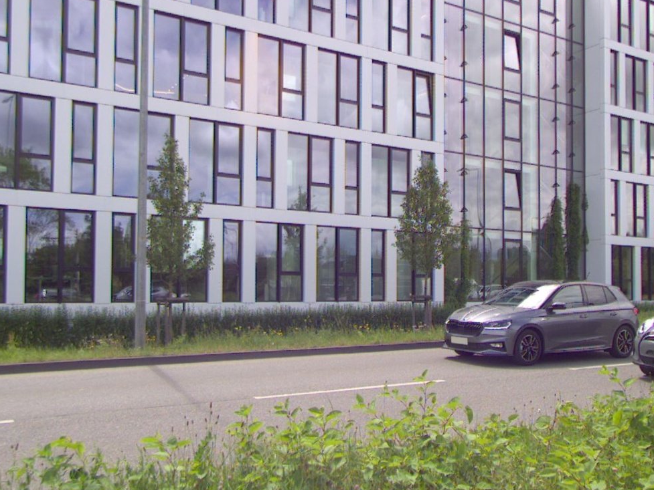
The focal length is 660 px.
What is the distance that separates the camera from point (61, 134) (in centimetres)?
2176

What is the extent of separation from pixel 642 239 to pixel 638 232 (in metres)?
0.55

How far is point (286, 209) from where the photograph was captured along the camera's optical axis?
26.0m

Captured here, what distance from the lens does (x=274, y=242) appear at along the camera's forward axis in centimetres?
2574

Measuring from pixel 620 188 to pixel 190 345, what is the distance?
1273 inches

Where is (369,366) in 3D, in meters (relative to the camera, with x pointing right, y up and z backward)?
(0.67, -1.86, -10.39)

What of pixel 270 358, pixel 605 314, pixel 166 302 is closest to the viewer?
pixel 270 358

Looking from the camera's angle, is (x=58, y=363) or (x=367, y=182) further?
(x=367, y=182)

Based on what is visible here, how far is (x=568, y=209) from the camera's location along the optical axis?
36756 millimetres

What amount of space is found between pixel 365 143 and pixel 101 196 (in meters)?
11.2

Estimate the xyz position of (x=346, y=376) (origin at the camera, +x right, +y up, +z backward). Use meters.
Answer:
(0.28, -1.84, -9.51)

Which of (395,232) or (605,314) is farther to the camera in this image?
(395,232)

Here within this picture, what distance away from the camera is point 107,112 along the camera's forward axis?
2262 cm

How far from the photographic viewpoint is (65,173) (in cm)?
2175

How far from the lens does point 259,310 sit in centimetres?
2403

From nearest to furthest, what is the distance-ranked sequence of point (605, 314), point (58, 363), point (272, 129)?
point (58, 363)
point (605, 314)
point (272, 129)

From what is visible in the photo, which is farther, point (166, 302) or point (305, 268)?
point (305, 268)

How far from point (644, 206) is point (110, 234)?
100ft

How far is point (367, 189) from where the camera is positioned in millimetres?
28153

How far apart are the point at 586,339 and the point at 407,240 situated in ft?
39.3

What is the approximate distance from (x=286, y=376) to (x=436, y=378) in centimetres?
214

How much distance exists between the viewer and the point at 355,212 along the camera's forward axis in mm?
27744

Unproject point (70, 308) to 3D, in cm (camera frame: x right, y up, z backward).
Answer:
(-844, -202, -2160)
